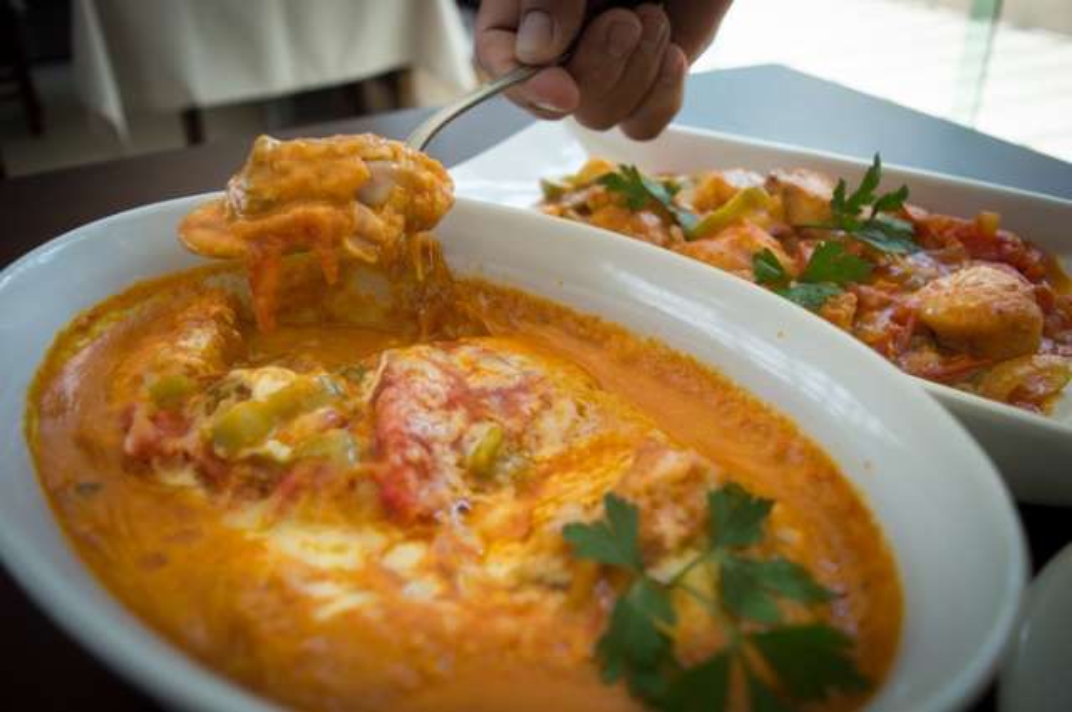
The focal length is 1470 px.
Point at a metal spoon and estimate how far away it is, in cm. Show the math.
Pixel: (466, 104)
Edge pixels: (406, 141), (543, 67)
Size in the image = sqrt((543 - 406)**2 + (141 - 67)**2) = 156 px
True size ~ 6.7 cm
Depth = focal length * true size / size in the image = 1470 * 6.7 / 156 = 63.1 cm
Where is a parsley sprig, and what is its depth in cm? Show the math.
Pixel: (871, 213)
Edge pixels: (834, 190), (918, 247)
Size in the image = sqrt((918 - 834)**2 + (247 - 190)**2) = 102 px
True size ~ 4.7 cm
Depth = focal length * true size / size in the image = 1470 * 4.7 / 102 = 67.7 cm
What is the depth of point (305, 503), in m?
0.50
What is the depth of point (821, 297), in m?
0.62
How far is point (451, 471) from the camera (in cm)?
51.8
